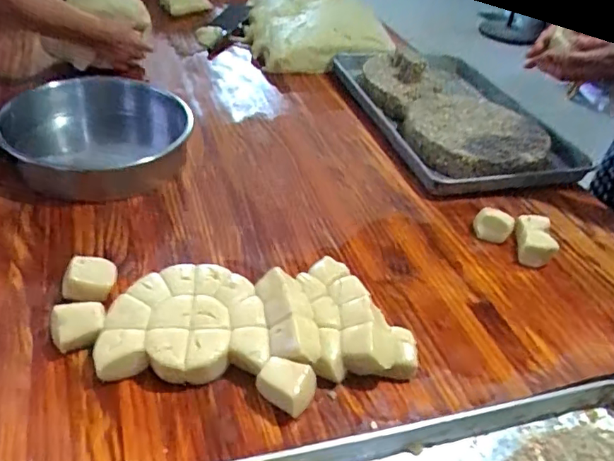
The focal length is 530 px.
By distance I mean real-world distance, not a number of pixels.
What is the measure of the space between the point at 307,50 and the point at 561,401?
3.518 ft

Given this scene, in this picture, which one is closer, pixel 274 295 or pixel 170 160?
pixel 274 295

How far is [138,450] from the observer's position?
1.880ft

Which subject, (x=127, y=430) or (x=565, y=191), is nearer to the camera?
(x=127, y=430)

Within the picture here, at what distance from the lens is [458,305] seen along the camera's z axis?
2.597 ft

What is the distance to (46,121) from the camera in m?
1.009

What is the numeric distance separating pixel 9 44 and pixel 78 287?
0.697 meters

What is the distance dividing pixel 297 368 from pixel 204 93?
0.718m

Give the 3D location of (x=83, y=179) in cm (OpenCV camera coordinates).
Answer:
(-36.2, -8.3, 85.3)

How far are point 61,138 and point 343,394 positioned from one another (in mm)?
736

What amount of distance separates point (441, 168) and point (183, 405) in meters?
0.717

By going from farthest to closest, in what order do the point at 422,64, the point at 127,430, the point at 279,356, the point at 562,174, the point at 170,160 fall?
the point at 422,64, the point at 562,174, the point at 170,160, the point at 279,356, the point at 127,430

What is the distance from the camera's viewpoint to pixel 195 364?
62.6 cm

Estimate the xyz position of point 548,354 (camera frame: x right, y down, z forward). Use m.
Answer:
(0.348, 0.178, 0.759)

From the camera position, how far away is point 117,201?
0.888 m

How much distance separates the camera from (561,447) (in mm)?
610

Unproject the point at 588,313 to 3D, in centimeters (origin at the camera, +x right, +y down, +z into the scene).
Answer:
(44.7, 13.2, 83.7)

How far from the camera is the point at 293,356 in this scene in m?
0.648

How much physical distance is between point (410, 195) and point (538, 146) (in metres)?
0.337

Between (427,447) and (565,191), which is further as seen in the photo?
(565,191)

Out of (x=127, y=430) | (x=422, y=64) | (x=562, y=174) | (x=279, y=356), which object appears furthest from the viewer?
(x=422, y=64)

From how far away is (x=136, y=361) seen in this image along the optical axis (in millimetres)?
622

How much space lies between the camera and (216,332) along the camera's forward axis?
2.143 feet
